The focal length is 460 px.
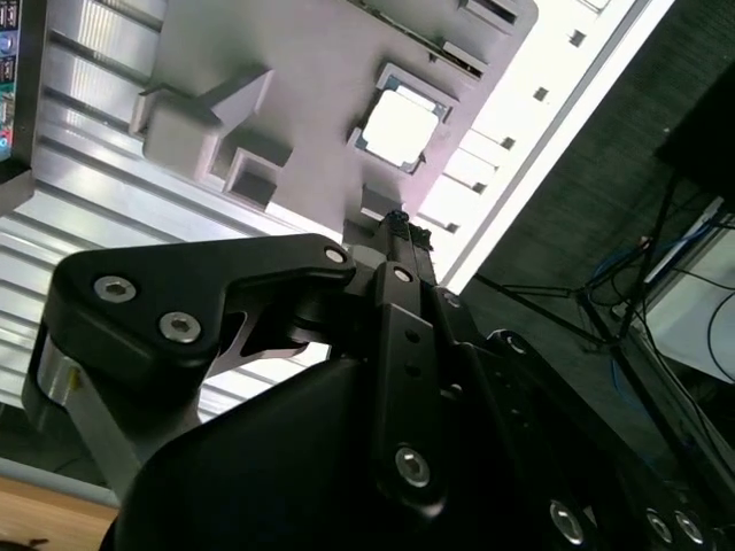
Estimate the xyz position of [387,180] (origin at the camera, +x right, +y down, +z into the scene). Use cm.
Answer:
(1.7, -7.1, 35.2)

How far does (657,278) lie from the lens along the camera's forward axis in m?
1.200

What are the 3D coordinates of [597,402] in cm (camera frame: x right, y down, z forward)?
(83.7, 46.6, 163.1)

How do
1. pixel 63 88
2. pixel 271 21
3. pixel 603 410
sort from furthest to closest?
pixel 603 410 → pixel 63 88 → pixel 271 21

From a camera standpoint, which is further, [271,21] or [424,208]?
[424,208]

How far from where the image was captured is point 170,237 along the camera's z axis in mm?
393

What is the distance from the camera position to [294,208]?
368 mm

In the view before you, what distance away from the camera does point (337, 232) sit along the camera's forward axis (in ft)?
1.254

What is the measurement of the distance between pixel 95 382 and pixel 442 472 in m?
0.055

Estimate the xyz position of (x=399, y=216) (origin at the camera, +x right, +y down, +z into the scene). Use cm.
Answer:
(1.3, -2.2, 17.3)

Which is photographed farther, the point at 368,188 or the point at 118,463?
the point at 368,188

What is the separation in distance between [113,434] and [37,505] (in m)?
1.014

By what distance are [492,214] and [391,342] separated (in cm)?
30.7

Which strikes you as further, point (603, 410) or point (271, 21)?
point (603, 410)

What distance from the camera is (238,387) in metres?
0.487

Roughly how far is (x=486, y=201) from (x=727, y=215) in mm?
983

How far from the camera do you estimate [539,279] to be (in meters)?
1.382

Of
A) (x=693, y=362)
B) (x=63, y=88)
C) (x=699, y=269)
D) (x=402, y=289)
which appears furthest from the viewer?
(x=693, y=362)

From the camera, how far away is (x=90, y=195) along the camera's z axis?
37.4 centimetres

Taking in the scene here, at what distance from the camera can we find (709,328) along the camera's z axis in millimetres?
1290

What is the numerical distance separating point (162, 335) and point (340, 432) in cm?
3.1

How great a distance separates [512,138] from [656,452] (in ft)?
6.348

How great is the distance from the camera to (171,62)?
1.027ft
